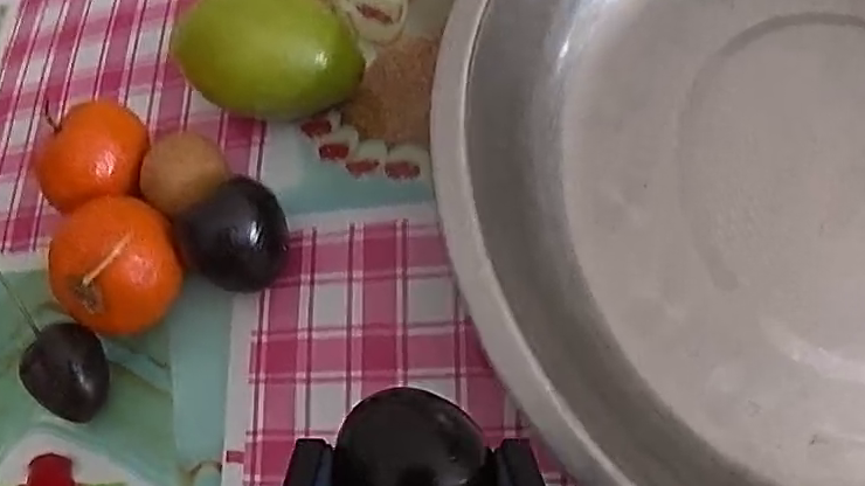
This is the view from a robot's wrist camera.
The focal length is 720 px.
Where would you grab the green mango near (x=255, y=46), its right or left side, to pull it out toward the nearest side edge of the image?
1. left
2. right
1

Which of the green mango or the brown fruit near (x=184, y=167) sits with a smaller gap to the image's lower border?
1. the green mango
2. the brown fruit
2

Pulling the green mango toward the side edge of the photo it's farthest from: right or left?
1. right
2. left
1

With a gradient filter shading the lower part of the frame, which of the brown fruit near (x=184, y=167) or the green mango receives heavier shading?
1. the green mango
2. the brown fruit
2

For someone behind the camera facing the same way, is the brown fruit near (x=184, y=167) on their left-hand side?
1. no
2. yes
2

